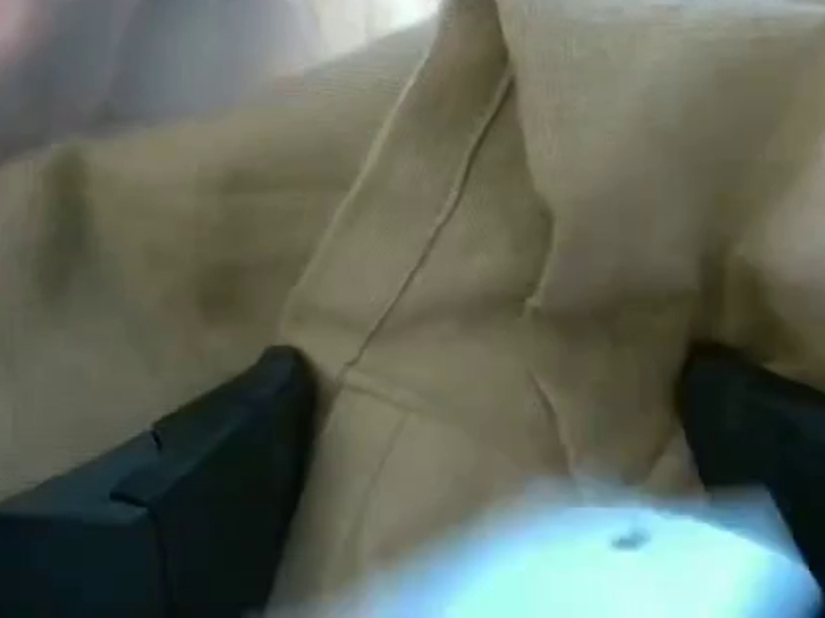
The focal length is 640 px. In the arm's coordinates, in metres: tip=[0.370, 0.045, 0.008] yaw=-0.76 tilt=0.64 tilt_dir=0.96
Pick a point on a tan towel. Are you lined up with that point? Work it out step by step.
Tan towel: at (591, 263)
Where the gripper would land if lowered straight down: (495, 379)
Offset right in the image ≈ 0.015 m
Offset up in the image ≈ 0.014 m
Image right, in the arm's axes = (cos(yaw), sin(yaw)) = (cos(-0.76), sin(-0.76)) = (0.725, -0.689)
Image up, in the arm's axes = (-sin(yaw), cos(yaw)) = (0.689, 0.725)
Move = offset right × image right + offset up × image up = 0.015 × (0.725, -0.689) + 0.014 × (0.689, 0.725) = (0.021, 0.000) m
Goal = tip + move = (0.370, 0.045) + (0.021, 0.000) = (0.391, 0.045) m
Distance to move = √(0.021² + 0.000²) = 0.021 m
Lined up (within 0.02 m)? 0.021 ≥ 0.02, so no
